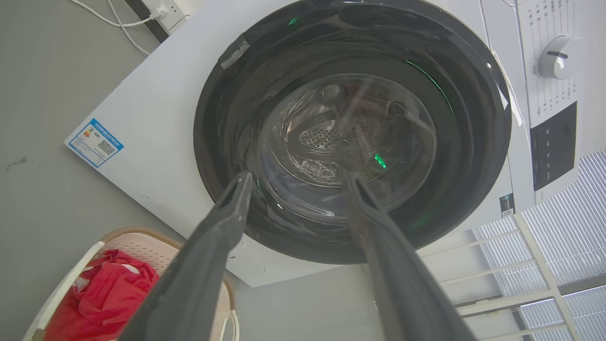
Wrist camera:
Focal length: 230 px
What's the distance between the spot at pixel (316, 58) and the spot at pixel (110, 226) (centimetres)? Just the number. 54.6
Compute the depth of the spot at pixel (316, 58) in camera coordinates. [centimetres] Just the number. 31.0
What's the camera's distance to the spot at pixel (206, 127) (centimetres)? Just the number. 36.5
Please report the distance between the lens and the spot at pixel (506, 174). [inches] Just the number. 17.0
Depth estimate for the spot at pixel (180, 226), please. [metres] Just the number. 0.575
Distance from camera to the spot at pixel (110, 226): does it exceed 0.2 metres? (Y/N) Y
